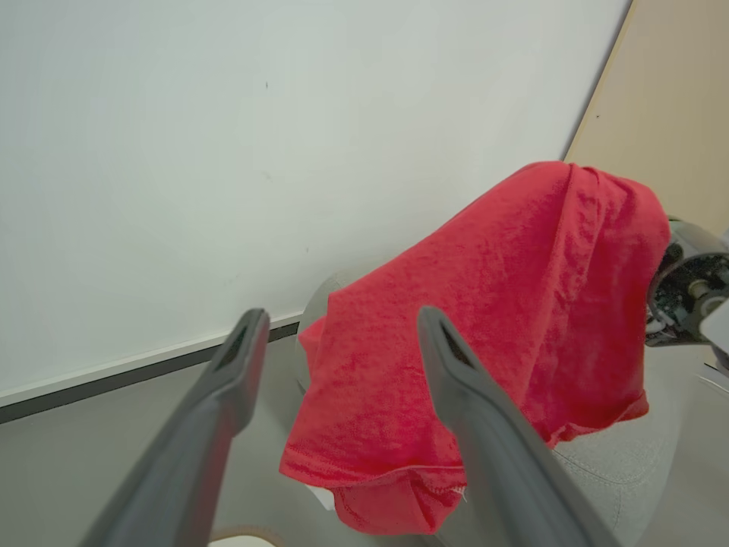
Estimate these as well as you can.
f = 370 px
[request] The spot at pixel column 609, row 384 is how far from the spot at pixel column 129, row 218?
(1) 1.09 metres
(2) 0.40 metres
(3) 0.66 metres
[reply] 3
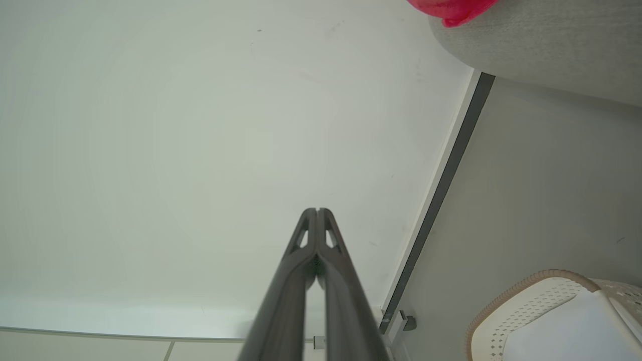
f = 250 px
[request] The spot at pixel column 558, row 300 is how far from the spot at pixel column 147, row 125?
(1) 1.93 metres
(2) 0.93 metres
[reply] 2
